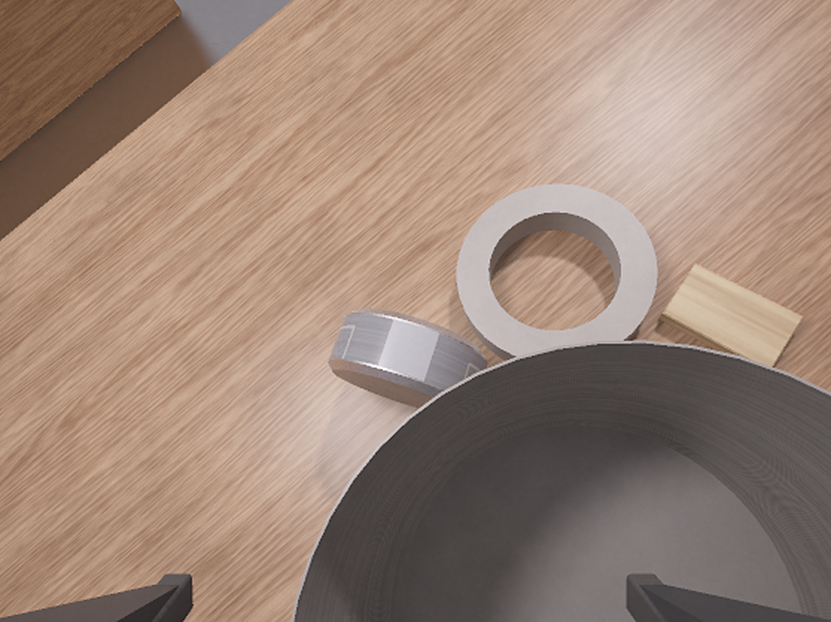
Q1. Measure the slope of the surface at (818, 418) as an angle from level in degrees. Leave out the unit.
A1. 89

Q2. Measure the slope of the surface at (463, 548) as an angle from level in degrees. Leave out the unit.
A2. 0

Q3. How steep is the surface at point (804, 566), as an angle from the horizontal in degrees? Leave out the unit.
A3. 86

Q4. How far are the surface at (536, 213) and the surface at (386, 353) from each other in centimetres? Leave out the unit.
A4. 14.3

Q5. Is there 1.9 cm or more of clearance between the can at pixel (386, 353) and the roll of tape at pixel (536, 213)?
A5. No.

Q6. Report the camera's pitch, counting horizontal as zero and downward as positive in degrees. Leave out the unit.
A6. 68

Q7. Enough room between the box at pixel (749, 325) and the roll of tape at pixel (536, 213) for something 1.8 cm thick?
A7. No.

